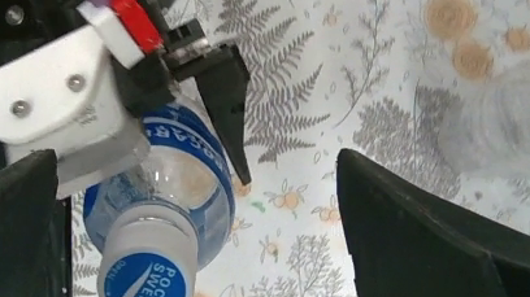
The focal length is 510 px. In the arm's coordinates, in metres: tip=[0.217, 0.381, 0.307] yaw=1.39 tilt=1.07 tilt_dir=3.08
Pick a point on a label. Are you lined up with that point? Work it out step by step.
Label: pixel (146, 292)
Where the gripper would land if lowered straight down: (225, 169)
Offset right in the image ≈ -0.017 m
Offset up in the image ≈ -0.038 m
Image right, in the arm's axes = (cos(yaw), sin(yaw)) = (cos(1.39), sin(1.39)) = (0.180, 0.984)
Image up, in the arm's axes = (-sin(yaw), cos(yaw)) = (-0.984, 0.180)
Move = offset right * image right + offset up * image up = -0.017 * (0.180, 0.984) + (-0.038) * (-0.984, 0.180) = (0.034, -0.024) m
Target = tip + move = (0.217, 0.381) + (0.034, -0.024) = (0.251, 0.357) m
Length of the move = sqrt(0.034^2 + (-0.024)^2) = 0.042 m
Lined up (within 0.02 m)? 0.042 >= 0.02, so no
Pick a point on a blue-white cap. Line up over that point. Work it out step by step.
Blue-white cap: pixel (150, 256)
Where the gripper would land if lowered straight down: (225, 169)
Offset right in the image ≈ -0.014 m
Offset up in the image ≈ -0.027 m
Image right, in the arm's axes = (cos(yaw), sin(yaw)) = (cos(1.39), sin(1.39)) = (0.180, 0.984)
Image up, in the arm's axes = (-sin(yaw), cos(yaw)) = (-0.984, 0.180)
Move = offset right * image right + offset up * image up = -0.014 * (0.180, 0.984) + (-0.027) * (-0.984, 0.180) = (0.024, -0.019) m
Target = tip + move = (0.217, 0.381) + (0.024, -0.019) = (0.241, 0.362) m
Length of the move = sqrt(0.024^2 + (-0.019)^2) = 0.031 m
Lined up before the move (within 0.02 m)? 0.031 >= 0.02, so no
